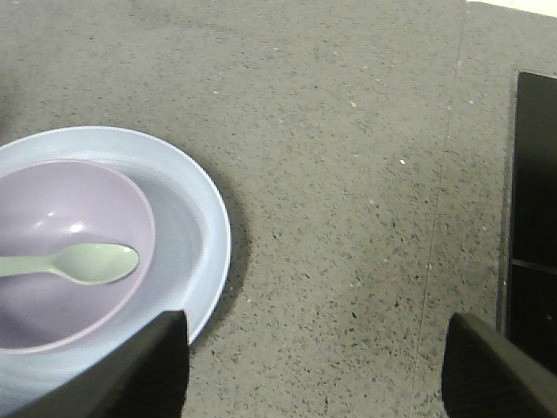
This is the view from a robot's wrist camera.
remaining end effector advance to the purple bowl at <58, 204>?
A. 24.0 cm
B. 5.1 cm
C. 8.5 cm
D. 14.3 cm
A.
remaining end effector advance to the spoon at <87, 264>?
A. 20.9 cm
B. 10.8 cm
A.
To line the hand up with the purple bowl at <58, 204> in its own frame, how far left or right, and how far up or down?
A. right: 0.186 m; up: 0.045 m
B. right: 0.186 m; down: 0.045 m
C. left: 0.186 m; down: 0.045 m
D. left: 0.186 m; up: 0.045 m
C.
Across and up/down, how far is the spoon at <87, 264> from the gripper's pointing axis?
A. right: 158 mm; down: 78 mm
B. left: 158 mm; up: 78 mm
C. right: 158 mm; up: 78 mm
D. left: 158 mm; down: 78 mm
D.
